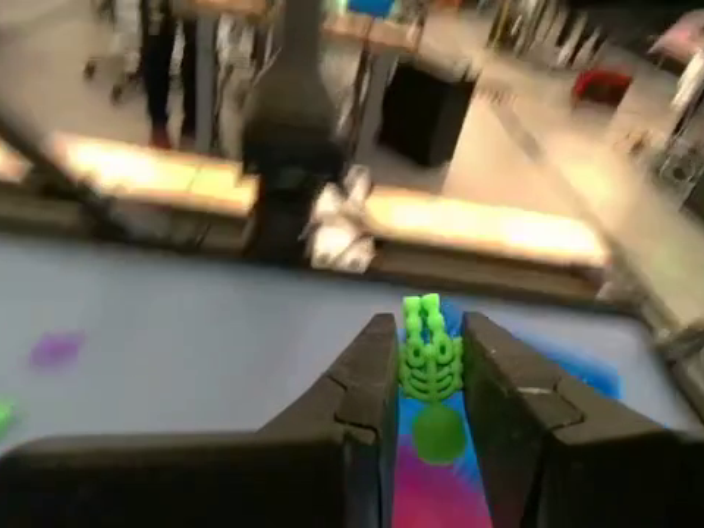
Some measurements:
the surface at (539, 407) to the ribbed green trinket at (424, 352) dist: 39 millimeters
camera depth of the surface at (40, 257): 408 millimeters
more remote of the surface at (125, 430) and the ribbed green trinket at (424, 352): The surface at (125, 430)
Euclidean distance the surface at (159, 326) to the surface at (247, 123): 166 millimeters
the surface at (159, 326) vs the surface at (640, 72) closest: The surface at (159, 326)
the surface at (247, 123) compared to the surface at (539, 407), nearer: The surface at (539, 407)
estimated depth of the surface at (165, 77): 1986 millimeters
